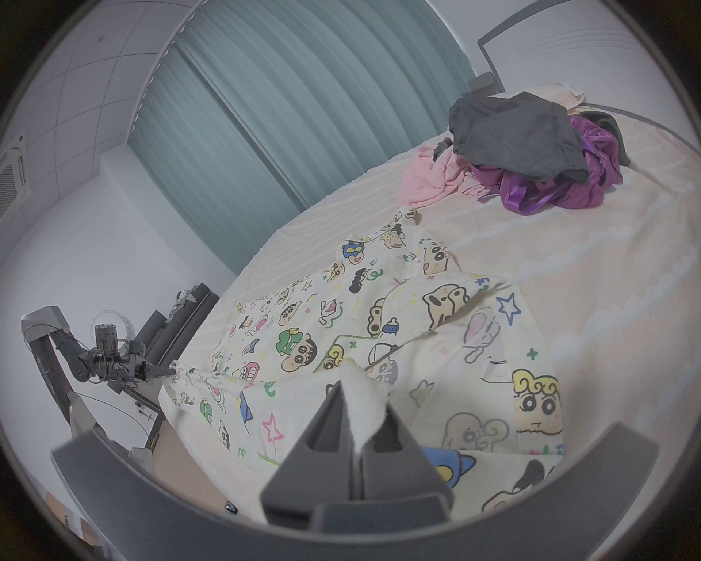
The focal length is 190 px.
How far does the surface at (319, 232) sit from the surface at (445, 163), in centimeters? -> ~44.5 cm
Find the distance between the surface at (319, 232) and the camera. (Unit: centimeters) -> ~63.9 cm
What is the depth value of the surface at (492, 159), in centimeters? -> ~18.2 cm
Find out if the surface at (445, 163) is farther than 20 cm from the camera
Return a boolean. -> true
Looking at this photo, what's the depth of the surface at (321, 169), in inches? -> ~55.0 in
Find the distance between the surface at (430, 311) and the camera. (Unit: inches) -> ~6.2 in
